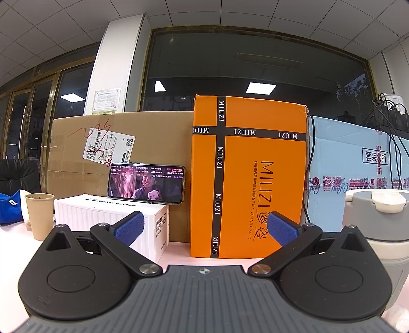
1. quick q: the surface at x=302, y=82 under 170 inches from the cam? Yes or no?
Yes
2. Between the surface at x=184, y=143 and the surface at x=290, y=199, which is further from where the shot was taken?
surface at x=184, y=143
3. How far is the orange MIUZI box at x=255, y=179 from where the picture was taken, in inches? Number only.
12.2
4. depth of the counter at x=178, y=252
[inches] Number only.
13.2
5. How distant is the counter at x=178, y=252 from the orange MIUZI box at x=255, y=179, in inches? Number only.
7.7
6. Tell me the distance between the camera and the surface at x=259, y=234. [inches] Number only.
12.3
